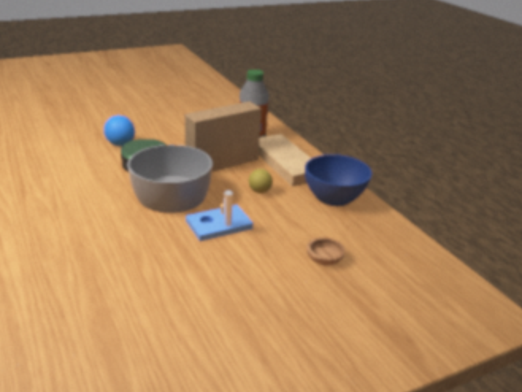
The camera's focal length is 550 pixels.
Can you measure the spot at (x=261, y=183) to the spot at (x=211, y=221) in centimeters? 11.2 centimetres
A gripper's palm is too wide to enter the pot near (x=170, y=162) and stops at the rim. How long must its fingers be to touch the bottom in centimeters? 5.3 centimetres
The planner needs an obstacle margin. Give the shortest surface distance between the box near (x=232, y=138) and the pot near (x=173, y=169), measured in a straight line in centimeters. 1.0 centimetres
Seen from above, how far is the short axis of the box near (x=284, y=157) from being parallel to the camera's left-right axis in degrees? 29°
